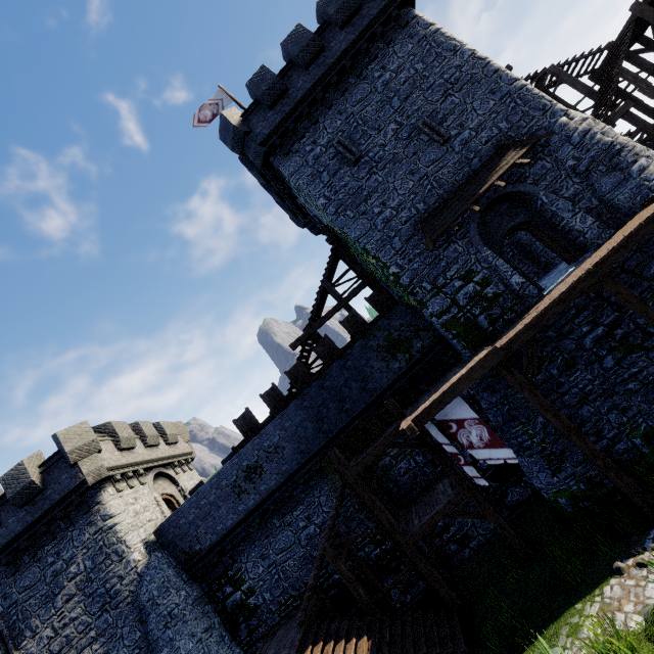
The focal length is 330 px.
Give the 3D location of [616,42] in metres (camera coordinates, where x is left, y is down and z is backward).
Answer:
(-14.59, -14.33, -16.47)

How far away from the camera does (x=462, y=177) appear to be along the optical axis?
1421cm

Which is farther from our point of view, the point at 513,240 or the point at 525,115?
the point at 513,240

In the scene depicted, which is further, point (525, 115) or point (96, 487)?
point (96, 487)

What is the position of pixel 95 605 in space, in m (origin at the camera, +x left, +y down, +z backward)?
(10.61, 12.76, -14.98)

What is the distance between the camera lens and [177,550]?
1667 centimetres

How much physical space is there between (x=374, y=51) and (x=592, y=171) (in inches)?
446

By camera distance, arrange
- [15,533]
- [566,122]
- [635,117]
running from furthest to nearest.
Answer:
[635,117] > [15,533] > [566,122]

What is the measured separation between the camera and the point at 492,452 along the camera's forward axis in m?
10.5

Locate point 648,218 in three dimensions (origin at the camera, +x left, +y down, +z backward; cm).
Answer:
(-962, -326, -979)

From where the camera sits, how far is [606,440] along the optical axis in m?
10.9

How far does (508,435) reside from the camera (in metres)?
12.1

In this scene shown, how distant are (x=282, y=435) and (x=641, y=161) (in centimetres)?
1874

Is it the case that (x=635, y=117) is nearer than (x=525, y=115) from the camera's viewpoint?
No

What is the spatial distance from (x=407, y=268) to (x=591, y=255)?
664 cm

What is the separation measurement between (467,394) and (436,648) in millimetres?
9261

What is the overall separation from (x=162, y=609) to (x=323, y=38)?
27.8m

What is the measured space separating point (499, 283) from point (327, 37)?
14619 millimetres

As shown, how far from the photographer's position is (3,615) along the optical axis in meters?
15.1

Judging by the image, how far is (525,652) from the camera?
8.63m

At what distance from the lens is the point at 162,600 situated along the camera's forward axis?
48.2ft

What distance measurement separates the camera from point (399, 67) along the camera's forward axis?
15.5 metres

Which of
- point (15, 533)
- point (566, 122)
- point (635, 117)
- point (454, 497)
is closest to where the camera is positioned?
point (454, 497)
